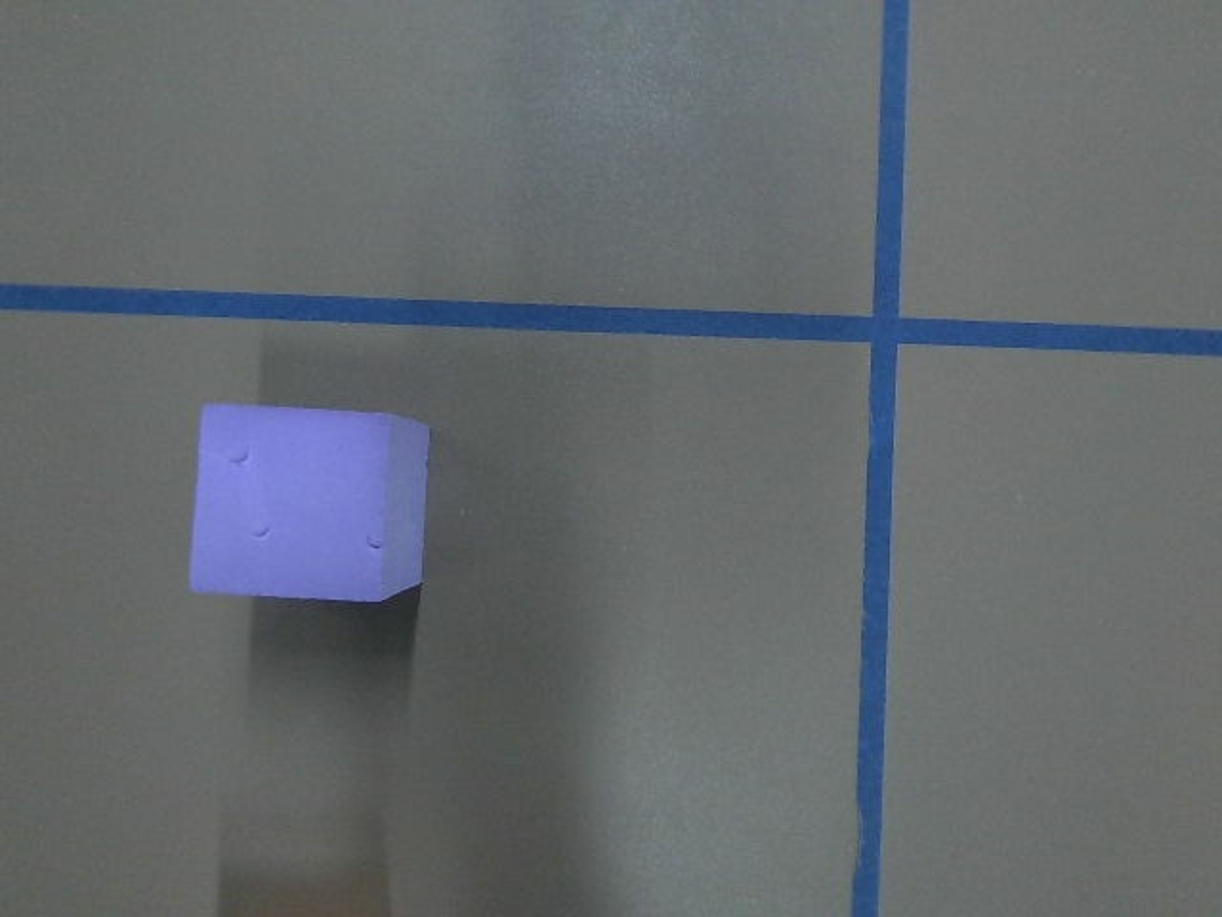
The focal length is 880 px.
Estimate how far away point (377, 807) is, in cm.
33.5
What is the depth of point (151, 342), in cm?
34.2
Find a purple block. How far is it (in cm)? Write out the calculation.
Position in the image: (308, 495)
Edge pixels: (196, 497), (423, 510)
Size in the image = sqrt((423 - 196)^2 + (510 - 497)^2) = 227 px
Physical size ≈ 7.6 cm
Depth = focal length * physical size / size in the image = 880 * 7.6 / 227 = 29.5 cm
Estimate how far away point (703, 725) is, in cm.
33.6
